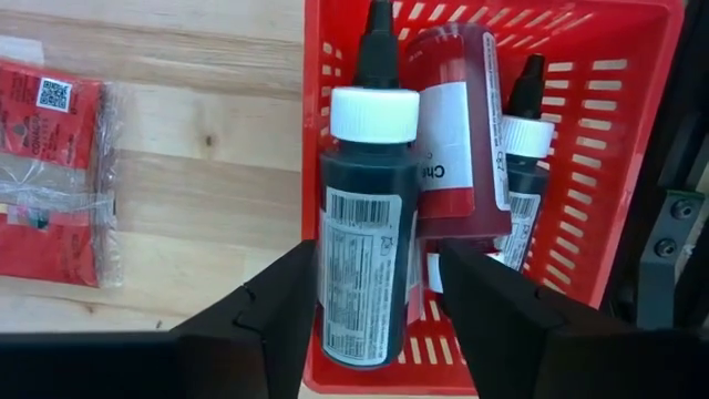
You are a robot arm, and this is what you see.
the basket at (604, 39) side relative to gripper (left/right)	right
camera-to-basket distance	5.0 inches
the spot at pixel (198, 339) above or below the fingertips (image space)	below
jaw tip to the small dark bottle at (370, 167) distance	1.1 inches
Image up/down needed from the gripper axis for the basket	up
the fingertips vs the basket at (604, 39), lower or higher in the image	lower
